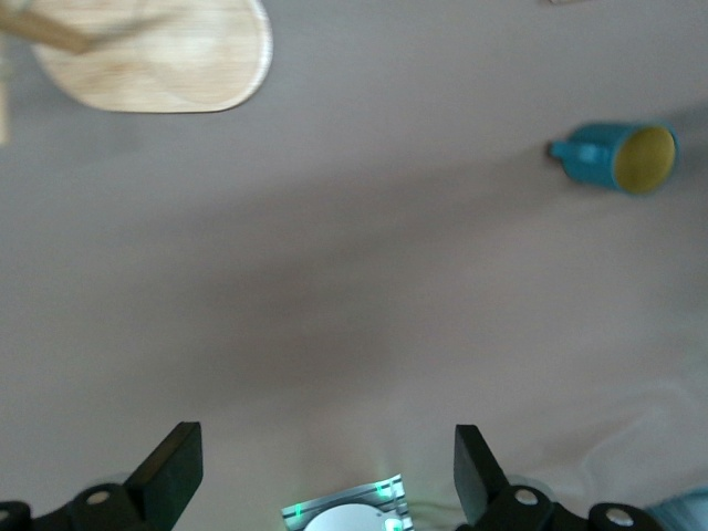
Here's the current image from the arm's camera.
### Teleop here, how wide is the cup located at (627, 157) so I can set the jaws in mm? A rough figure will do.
74

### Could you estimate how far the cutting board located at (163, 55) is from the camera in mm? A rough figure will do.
425

